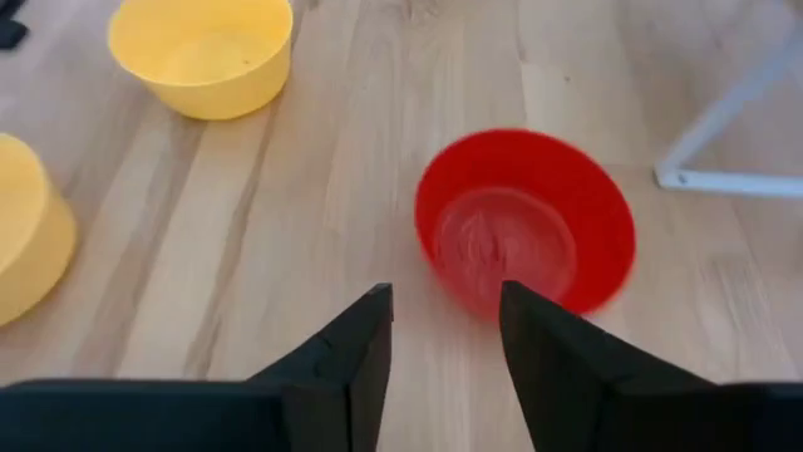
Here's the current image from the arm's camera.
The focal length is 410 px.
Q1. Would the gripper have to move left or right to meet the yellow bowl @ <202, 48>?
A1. left

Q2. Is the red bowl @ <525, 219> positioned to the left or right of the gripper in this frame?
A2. right

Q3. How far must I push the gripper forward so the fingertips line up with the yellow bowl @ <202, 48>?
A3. roughly 25.7 centimeters

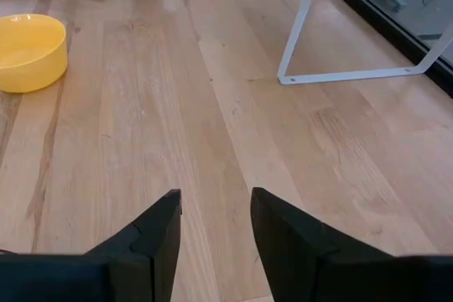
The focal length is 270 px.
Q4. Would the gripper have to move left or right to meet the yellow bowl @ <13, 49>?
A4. left

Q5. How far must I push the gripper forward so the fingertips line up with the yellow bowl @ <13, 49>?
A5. roughly 30.1 centimeters

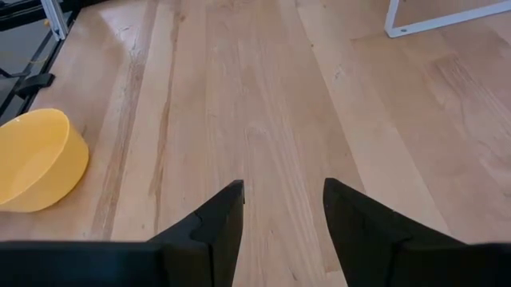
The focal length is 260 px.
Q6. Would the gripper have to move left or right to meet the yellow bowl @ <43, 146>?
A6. left

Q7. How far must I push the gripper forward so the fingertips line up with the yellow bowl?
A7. roughly 19.8 centimeters

